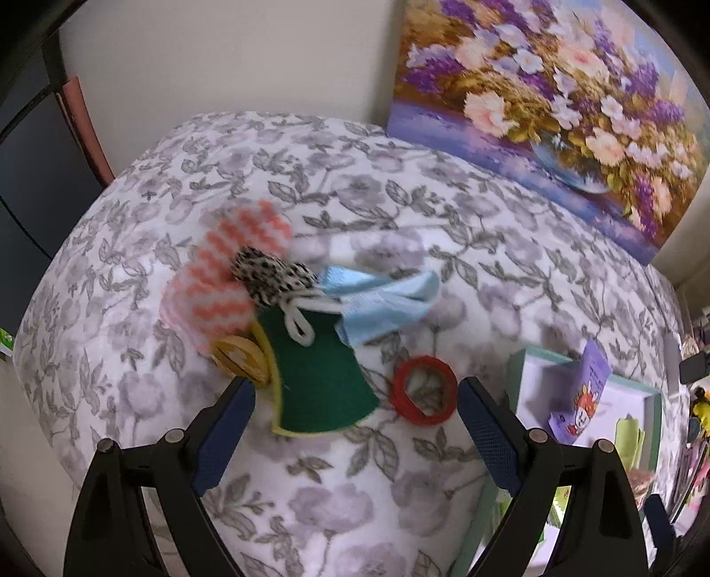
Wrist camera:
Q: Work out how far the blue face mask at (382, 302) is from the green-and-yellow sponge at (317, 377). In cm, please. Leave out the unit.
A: 6.7
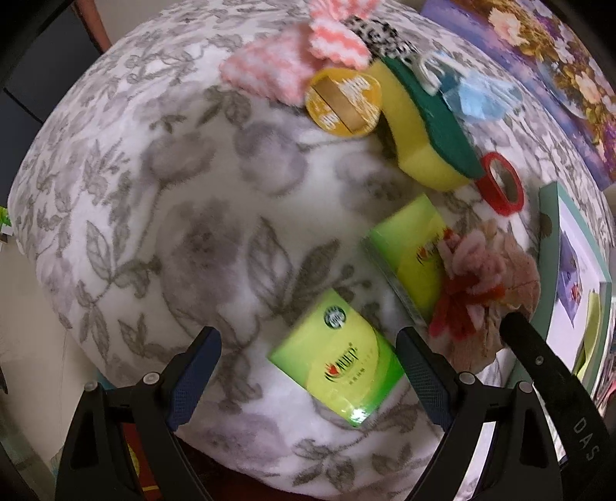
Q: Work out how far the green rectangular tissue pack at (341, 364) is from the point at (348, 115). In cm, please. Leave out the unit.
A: 14.8
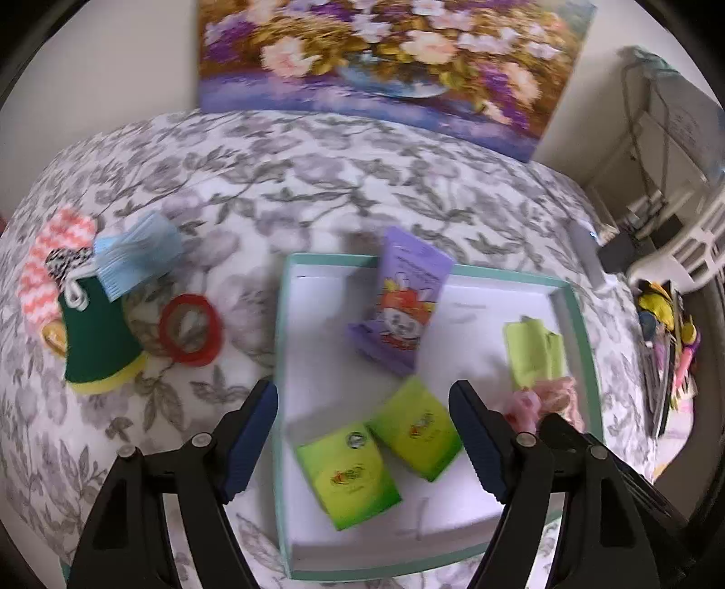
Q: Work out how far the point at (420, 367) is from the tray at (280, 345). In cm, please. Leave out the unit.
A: 10.7
